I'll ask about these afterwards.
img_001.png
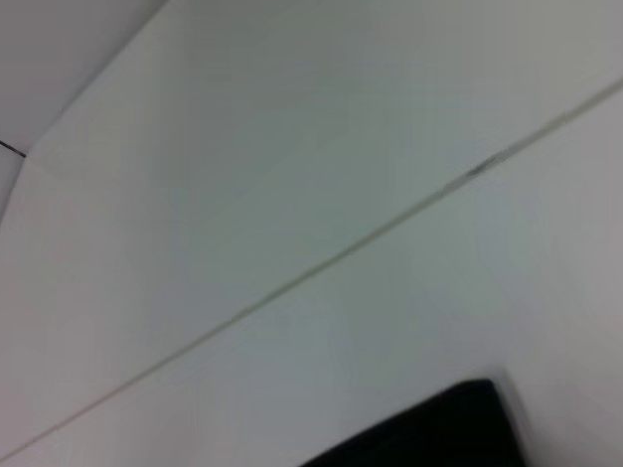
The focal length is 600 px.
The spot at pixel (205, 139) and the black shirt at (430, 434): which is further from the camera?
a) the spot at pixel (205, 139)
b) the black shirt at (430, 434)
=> a)
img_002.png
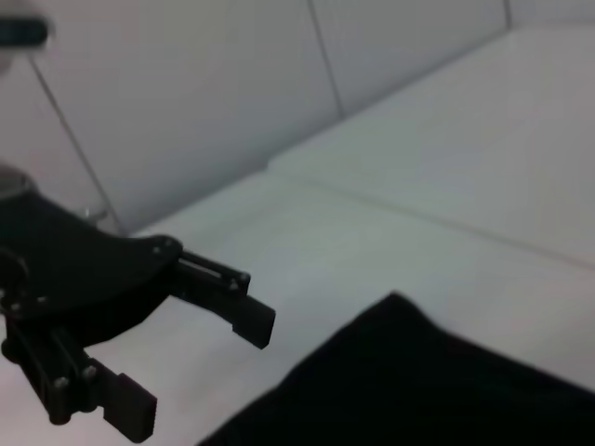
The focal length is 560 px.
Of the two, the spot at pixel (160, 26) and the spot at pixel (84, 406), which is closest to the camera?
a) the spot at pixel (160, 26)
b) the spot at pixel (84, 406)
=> b)
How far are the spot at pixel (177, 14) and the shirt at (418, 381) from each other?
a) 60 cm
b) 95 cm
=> a)
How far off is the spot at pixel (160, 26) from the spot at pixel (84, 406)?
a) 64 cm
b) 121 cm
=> a)
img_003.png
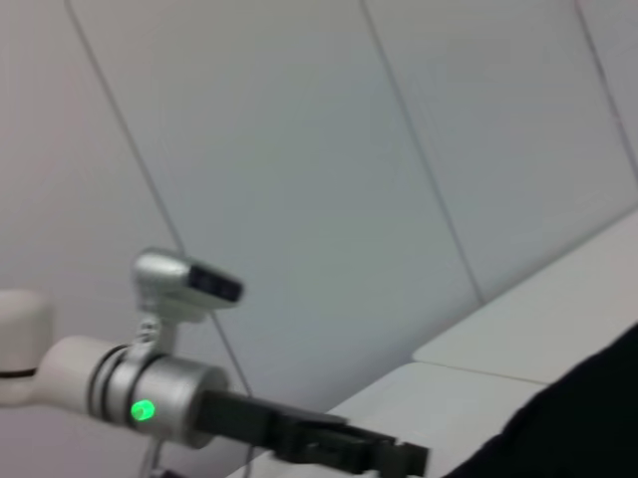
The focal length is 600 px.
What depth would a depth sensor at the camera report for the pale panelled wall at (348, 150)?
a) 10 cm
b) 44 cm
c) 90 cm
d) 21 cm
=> c)
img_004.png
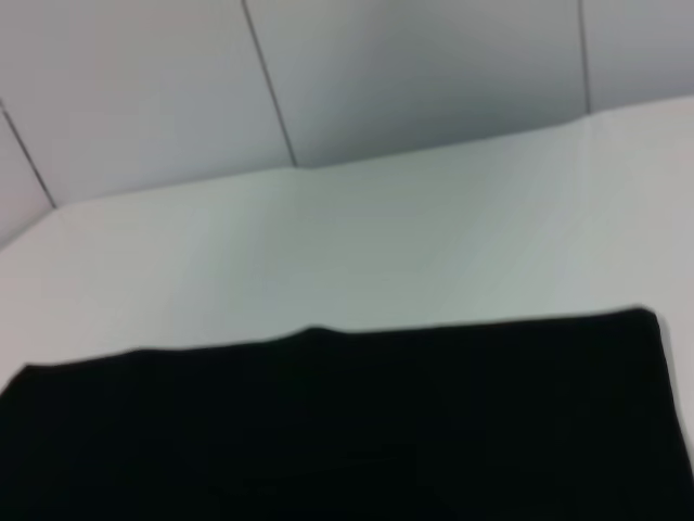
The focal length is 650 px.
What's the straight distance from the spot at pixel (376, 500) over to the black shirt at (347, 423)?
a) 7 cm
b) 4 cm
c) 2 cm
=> a)
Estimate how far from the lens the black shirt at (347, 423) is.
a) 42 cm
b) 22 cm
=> a)
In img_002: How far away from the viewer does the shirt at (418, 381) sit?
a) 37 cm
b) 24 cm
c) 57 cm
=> a)
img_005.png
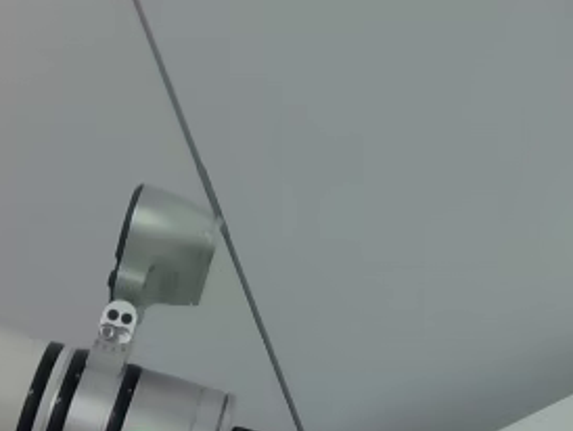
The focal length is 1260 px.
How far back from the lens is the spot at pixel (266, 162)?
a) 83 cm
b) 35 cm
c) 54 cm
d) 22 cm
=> a)
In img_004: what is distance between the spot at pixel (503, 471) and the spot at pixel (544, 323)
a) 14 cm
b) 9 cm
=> a)
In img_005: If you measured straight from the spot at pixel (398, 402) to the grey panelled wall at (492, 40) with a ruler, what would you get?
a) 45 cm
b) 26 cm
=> b)
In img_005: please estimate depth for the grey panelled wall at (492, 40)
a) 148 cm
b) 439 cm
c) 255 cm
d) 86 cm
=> d)
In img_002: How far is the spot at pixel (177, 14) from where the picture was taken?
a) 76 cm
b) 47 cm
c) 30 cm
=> a)
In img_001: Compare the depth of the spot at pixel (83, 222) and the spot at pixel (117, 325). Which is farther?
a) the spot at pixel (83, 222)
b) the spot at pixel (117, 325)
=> a)
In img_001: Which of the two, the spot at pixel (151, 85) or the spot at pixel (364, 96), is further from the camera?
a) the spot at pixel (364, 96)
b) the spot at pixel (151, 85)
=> b)
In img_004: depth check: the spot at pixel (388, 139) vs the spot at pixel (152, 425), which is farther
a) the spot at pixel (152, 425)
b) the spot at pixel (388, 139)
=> b)
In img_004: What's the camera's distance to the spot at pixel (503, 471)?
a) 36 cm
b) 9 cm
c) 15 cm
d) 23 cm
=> a)
